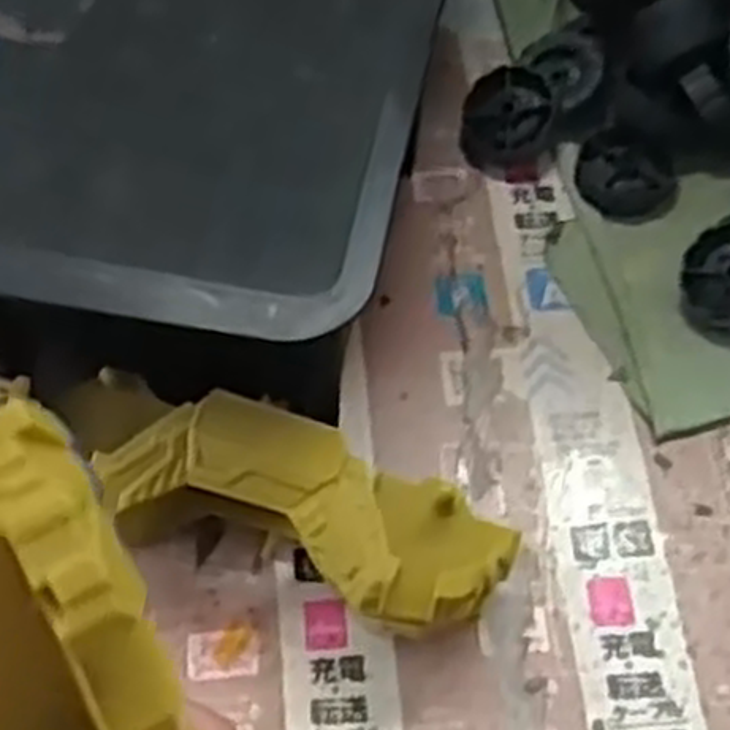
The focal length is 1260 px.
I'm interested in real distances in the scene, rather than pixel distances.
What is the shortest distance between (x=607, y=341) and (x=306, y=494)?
0.500 feet

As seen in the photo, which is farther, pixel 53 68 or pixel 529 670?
pixel 53 68

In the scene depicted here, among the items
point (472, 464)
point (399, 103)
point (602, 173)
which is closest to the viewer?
point (399, 103)

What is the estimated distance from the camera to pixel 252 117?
1.731ft

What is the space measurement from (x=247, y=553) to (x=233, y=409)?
0.211ft

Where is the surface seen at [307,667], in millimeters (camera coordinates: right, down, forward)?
(-19, 98, 407)

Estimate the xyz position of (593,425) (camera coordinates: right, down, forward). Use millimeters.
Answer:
(82, 22, 455)

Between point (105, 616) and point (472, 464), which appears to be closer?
point (105, 616)

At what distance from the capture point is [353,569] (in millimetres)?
371

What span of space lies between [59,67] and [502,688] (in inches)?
12.67

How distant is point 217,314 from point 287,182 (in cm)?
16.5

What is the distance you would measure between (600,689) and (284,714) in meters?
0.102

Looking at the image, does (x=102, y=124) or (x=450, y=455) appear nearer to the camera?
(x=450, y=455)

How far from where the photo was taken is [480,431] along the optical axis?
45.5cm

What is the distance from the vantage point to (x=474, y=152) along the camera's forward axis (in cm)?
52.1

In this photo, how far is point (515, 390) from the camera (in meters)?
0.462

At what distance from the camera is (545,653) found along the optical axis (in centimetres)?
41.1

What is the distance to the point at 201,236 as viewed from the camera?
49.8 centimetres

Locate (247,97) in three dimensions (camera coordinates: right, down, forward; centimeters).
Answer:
(-5.0, -11.4, 53.3)

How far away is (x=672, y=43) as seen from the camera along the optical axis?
0.500m

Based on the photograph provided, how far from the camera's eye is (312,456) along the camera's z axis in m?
0.381

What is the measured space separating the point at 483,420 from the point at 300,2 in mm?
219

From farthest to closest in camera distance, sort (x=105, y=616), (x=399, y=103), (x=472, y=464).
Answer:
(x=472, y=464) > (x=399, y=103) > (x=105, y=616)
